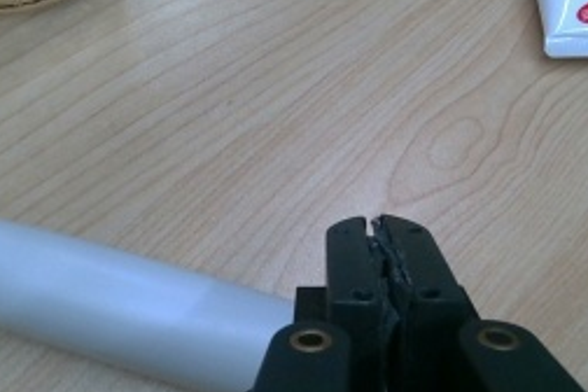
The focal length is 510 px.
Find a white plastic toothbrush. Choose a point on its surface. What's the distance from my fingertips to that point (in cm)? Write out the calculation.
Where the fingertips would meet: at (363, 265), depth ≈ 11.4 cm
White plastic toothbrush: at (59, 295), depth ≈ 11.4 cm
Forward = object depth - fingertip depth = 11.4 - 11.4 = 0.0 cm
Right of the fingertips ≈ -6.8 cm
Down from the fingertips ≈ 0.7 cm
Distance = √(forward² + right² + down²) = √(0.0² + (-6.8)² + 0.7²) = 6.8 cm
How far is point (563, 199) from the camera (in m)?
0.156
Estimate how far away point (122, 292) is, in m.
0.115
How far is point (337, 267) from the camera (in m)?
0.088
